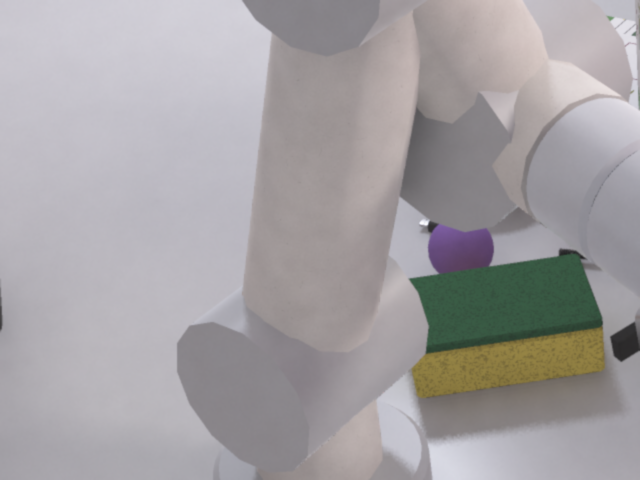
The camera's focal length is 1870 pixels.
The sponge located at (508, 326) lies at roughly 1104mm from the camera.
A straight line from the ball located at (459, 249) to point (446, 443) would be 156mm long.
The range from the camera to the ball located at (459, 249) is 1190mm.
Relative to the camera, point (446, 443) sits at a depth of 1082mm.
